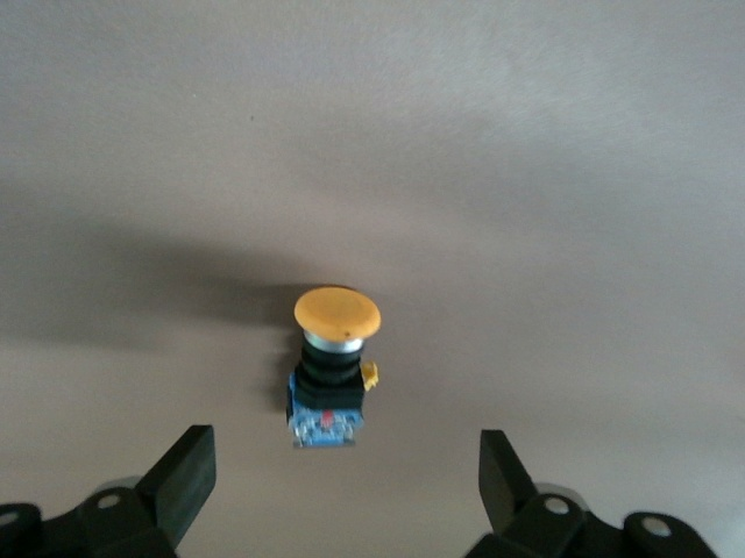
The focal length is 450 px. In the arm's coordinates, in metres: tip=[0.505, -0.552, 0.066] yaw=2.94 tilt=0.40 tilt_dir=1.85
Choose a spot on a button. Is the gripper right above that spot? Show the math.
Button: at (330, 369)
Going straight down, the gripper lands at: (333, 381)
Offset right in the image ~ -0.001 m
Offset up in the image ~ 0.008 m
Image right, in the arm's axes = (cos(yaw), sin(yaw)) = (cos(2.94), sin(2.94)) = (-0.980, 0.200)
Image up, in the arm's axes = (-sin(yaw), cos(yaw)) = (-0.200, -0.980)
Move = offset right * image right + offset up * image up = -0.001 * (-0.980, 0.200) + 0.008 * (-0.200, -0.980) = (-0.001, -0.008) m
New position = tip + move = (0.505, -0.552) + (-0.001, -0.008) = (0.504, -0.560) m
Distance to move = sqrt((-0.001)**2 + (-0.008)**2) = 0.008 m
Lined up (within 0.02 m)? 0.008 < 0.02, so yes
